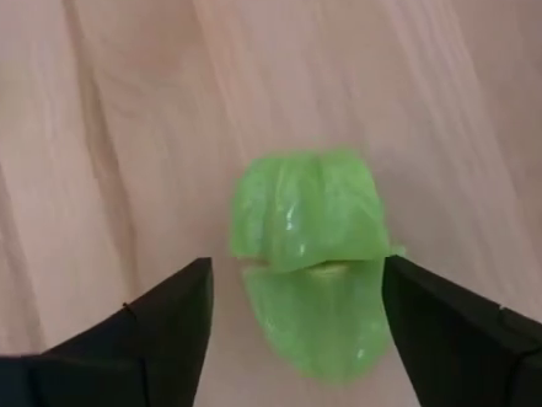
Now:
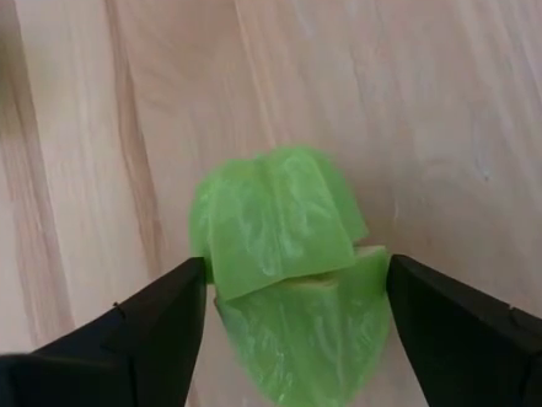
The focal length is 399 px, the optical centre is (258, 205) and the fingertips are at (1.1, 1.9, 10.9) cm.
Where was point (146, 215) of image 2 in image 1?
[120, 221]
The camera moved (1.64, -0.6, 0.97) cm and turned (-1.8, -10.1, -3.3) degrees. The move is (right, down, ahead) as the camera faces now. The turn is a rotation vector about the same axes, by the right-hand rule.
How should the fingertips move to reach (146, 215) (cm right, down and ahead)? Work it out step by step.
Same point in image 1: (120, 221)
Lens distortion: small
With the camera's turn undone = (120, 221) rotated by (1.8, 10.1, 3.3) degrees = (195, 202)
Disparity in x = 195 - 146 = 49 px
Pixels from centre = 195 - 258 = -63 px
Depth = (focal length * move right - pixels from centre * move ahead) / disparity = (399 * 1.64 - (-63) * 0.97) / 49 = (654.36 - (-61.11)) / 49 = 715.47 / 49 = 14.6 cm
Right of the camera = (x - centre x) * depth / focal length = (146 - 258) * 14.6 / 399 = -4.1 cm
Down from the camera = (y - centre y) * depth / focal length = (215 - 205) * 14.6 / 399 = 0.4 cm
From the fingertips = (right, down, depth) - fingertips = (-4.1, 0.4, 14.6) - (1.1, 1.9, 10.9) = (-5.2, -1.5, 3.7) cm
Would the fingertips close on that exact spot? no
